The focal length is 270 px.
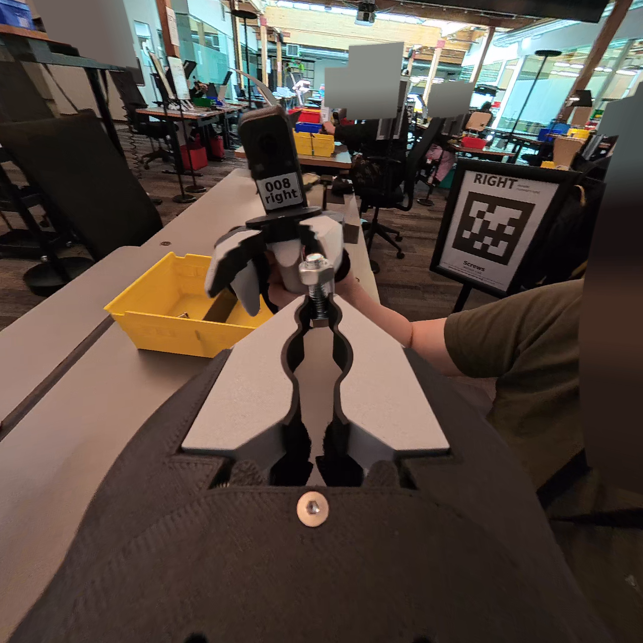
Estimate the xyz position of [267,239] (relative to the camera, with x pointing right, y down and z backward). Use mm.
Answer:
(-47, -72, -237)

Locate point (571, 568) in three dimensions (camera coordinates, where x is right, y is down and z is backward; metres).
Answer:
(0.252, 0.248, -0.271)

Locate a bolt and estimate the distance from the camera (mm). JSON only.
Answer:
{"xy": [317, 302], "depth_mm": 138}

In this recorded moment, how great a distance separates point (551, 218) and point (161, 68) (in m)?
3.339

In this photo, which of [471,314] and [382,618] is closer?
[382,618]

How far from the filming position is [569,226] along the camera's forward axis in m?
1.268

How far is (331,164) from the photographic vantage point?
1.727m

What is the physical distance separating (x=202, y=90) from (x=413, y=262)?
4.616 meters

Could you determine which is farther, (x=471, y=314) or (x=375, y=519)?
(x=471, y=314)

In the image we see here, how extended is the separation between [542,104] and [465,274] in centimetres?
643.7

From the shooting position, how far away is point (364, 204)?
7.551 feet

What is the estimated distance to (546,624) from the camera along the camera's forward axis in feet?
0.125

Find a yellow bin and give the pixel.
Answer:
(167,313)

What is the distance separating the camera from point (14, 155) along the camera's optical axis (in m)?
0.677

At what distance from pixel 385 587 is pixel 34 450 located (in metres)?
0.522

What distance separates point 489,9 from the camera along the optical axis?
4.240 metres

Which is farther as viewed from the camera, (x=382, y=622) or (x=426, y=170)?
(x=426, y=170)

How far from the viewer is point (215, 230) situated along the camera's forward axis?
1.003 meters

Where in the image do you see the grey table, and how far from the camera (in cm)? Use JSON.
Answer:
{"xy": [87, 400], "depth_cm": 42.1}

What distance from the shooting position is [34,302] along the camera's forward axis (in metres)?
1.605

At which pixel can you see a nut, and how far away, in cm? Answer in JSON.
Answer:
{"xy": [315, 272], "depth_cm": 12.8}
